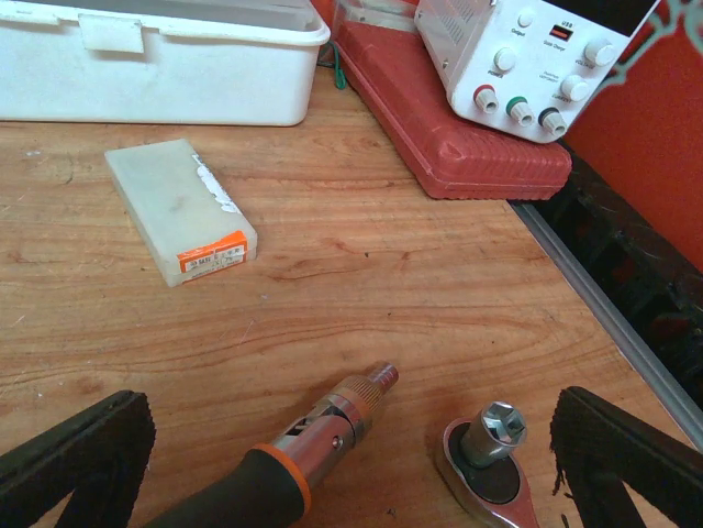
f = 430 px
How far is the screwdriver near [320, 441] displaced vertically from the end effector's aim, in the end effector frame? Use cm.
down: 4.4 centimeters
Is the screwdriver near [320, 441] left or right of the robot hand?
left
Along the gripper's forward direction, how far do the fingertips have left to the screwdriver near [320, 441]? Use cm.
around 2.8 centimeters
